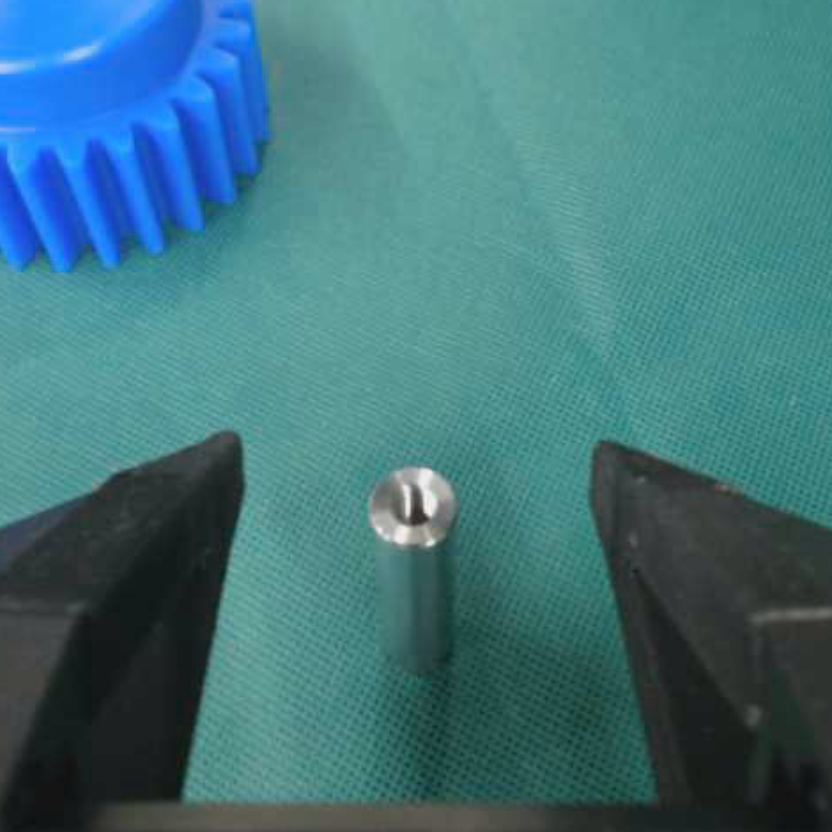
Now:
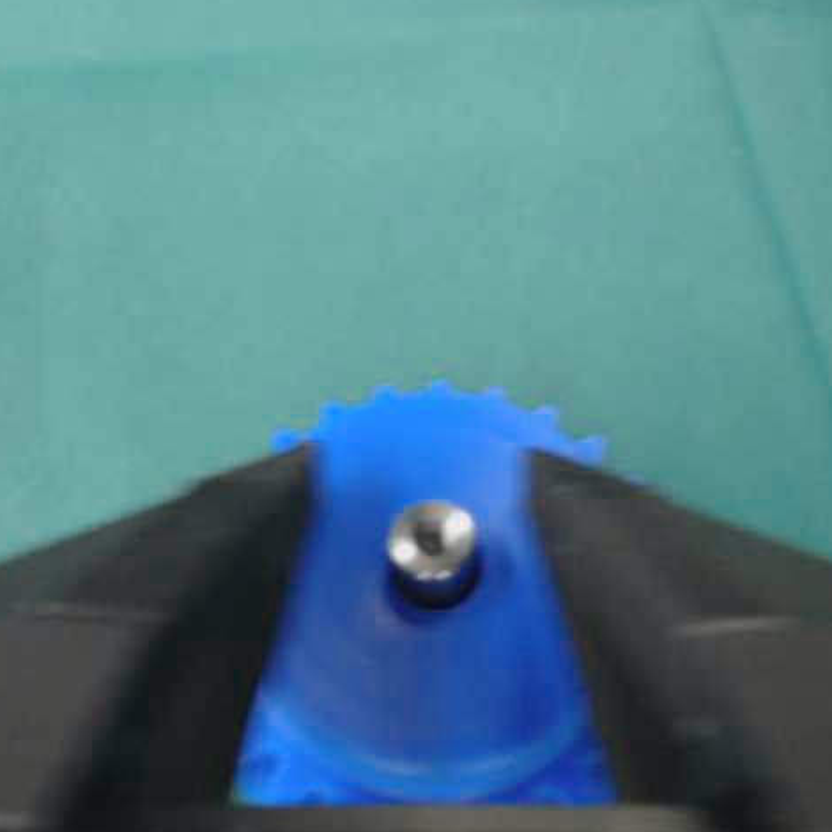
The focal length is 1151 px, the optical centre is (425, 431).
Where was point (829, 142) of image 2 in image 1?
out of view
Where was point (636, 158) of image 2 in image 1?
out of view
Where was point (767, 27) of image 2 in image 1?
out of view
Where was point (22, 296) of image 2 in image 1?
out of view
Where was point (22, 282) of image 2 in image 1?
out of view
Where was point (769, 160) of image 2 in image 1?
out of view
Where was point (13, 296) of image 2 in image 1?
out of view
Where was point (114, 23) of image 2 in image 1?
out of view
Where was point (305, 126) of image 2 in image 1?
out of view
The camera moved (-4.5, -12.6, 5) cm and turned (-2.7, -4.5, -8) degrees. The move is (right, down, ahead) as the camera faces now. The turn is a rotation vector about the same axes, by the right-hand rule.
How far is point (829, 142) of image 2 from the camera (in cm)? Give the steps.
Match in image 1: out of view, so can't triangulate
Estimated depth ≈ 26.0 cm
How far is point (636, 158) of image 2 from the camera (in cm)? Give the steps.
Match in image 1: out of view, so can't triangulate
Estimated depth ≈ 25.8 cm
